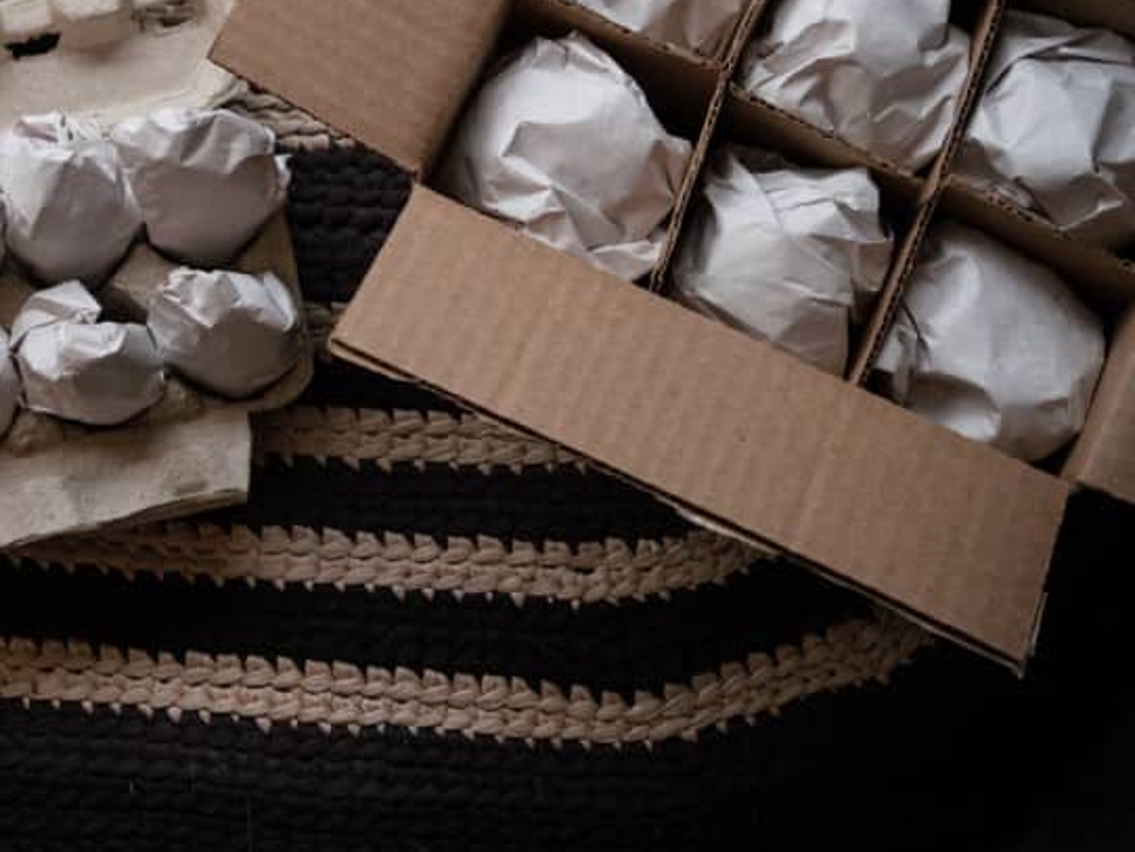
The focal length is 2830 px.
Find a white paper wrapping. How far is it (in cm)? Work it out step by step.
Location: (568, 155)
Endpoints: (482, 86), (662, 231)
Apparent size = sqrt((662 - 482)^2 + (231 - 86)^2) = 231 px
True size: about 7.9 cm
Distance from the camera = focal length * true size / apparent size = 2830 * 7.9 / 231 = 96.8 cm
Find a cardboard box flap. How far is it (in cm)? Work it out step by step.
Location: (717, 421)
Endpoints: (377, 264), (1043, 578)
Apparent size = sqrt((1043 - 377)^2 + (578 - 264)^2) = 736 px
True size: about 23.8 cm
Distance from the camera = focal length * true size / apparent size = 2830 * 23.8 / 736 = 91.5 cm
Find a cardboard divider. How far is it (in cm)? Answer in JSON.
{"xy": [926, 195], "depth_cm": 97.6}
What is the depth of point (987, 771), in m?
1.145
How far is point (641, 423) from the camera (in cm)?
91.4
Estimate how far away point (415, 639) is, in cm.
114.7
